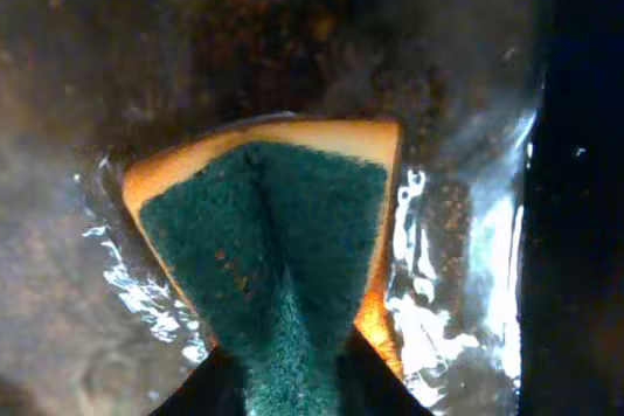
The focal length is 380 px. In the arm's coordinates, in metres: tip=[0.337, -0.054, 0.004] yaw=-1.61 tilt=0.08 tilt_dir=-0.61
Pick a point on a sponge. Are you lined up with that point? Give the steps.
Sponge: pixel (257, 205)
Where the gripper would land: (288, 314)
Gap right in the picture ≈ -0.007 m
Gap up in the picture ≈ 0.038 m
Picture right, in the arm's axes = (cos(yaw), sin(yaw)) = (cos(-1.61), sin(-1.61)) = (-0.039, -0.999)
Picture up, in the arm's axes = (-sin(yaw), cos(yaw)) = (0.999, -0.039)
Move = gap right × picture right + gap up × picture up = -0.007 × (-0.039, -0.999) + 0.038 × (0.999, -0.039) = (0.038, 0.006) m
New position = tip + move = (0.337, -0.054) + (0.038, 0.006) = (0.375, -0.048) m
Distance to move = √(0.038² + 0.006²) = 0.038 m
Lined up (within 0.02 m)? 0.038 ≥ 0.02, so no
